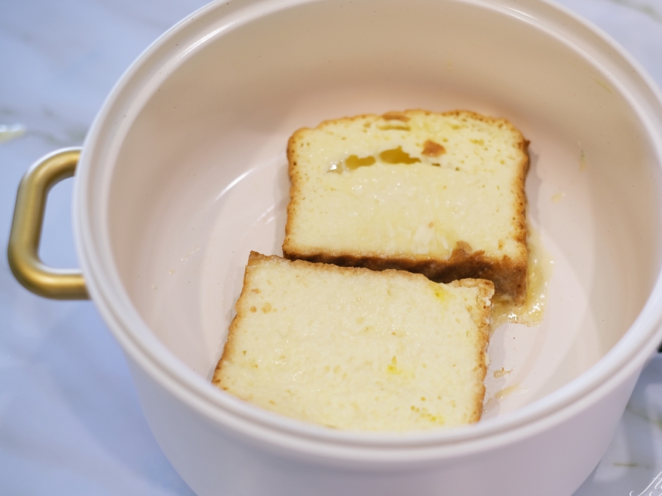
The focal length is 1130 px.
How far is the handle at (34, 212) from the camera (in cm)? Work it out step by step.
Endpoints: (55, 150), (64, 299)
Physical size ≈ 6.5 cm
Size in pixels = √((64 − 55)² + (299 − 150)²) = 149 px
Depth = focal length × physical size ÷ size in pixels = 1130 × 6.5 ÷ 149 = 49.3 cm
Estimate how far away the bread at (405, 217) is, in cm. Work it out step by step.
Endpoints: (287, 207), (525, 205)
Physical size ≈ 11.7 cm
Size in pixels = √((525 − 287)² + (207 − 205)²) = 238 px
Depth = focal length × physical size ÷ size in pixels = 1130 × 11.7 ÷ 238 = 55.6 cm
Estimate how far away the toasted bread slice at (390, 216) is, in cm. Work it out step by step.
Endpoints: (287, 207), (525, 207)
Physical size ≈ 11.7 cm
Size in pixels = 525 − 287 = 238 px
Depth = focal length × physical size ÷ size in pixels = 1130 × 11.7 ÷ 238 = 55.6 cm
